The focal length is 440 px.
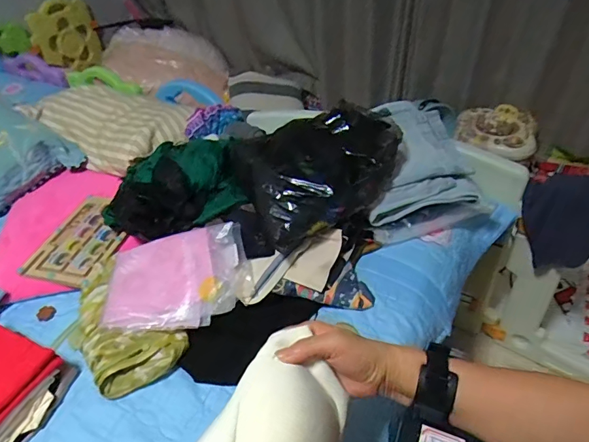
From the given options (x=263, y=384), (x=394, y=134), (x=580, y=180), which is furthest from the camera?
(x=580, y=180)

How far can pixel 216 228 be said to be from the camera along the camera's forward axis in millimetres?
733

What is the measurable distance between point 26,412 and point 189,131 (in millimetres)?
648

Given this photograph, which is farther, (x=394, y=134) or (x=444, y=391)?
(x=394, y=134)

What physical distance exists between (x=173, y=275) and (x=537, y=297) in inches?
37.23

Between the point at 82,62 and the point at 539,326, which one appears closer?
the point at 539,326

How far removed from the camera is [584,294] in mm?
1365

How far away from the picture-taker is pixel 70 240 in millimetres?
860

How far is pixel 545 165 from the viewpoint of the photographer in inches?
75.34

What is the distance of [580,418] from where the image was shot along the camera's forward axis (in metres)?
0.39

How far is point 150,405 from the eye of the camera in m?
0.64

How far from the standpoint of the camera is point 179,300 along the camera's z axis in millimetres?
700

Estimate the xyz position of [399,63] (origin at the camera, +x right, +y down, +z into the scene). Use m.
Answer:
(0.417, -0.630, 1.761)

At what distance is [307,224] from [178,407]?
1.084 ft

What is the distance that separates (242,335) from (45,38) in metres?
2.16

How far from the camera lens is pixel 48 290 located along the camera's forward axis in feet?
2.67

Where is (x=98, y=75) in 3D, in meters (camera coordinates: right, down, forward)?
(-0.650, -0.482, 1.461)

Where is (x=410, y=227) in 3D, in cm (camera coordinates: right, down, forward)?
(21.5, 1.3, 82.0)

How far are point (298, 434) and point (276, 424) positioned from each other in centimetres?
2.0

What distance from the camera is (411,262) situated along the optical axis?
78.9 centimetres

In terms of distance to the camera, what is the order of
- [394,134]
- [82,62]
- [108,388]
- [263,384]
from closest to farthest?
[263,384], [108,388], [394,134], [82,62]

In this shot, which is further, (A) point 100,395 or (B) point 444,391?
(A) point 100,395

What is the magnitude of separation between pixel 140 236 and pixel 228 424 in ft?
1.72
